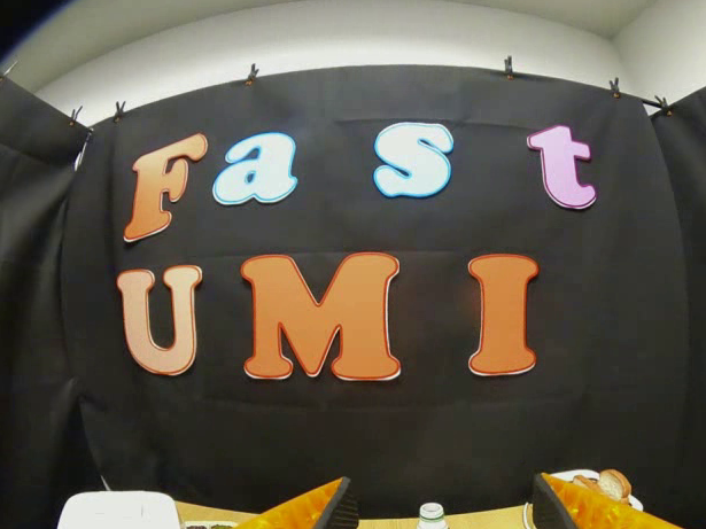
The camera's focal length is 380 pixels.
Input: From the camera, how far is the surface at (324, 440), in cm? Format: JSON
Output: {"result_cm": 79.0}
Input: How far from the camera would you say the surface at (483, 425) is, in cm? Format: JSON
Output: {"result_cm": 76.4}
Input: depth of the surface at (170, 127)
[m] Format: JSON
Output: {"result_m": 1.034}
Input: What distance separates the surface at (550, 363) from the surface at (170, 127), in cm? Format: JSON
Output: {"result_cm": 138.4}
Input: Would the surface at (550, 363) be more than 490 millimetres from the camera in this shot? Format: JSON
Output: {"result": true}
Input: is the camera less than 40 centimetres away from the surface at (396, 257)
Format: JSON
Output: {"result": false}
